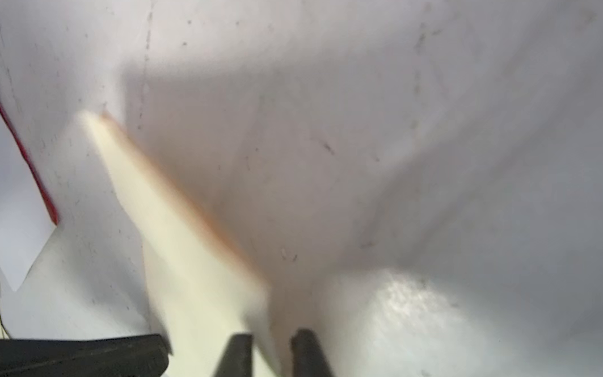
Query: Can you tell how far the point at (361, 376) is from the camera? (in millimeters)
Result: 129 mm.
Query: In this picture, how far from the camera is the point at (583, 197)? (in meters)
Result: 0.078 m.
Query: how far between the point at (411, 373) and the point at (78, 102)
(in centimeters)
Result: 16.6 cm.
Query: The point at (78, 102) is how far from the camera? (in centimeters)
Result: 16.6 cm.
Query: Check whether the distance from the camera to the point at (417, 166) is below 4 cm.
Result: Nope.
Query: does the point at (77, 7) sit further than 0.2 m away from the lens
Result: Nope.
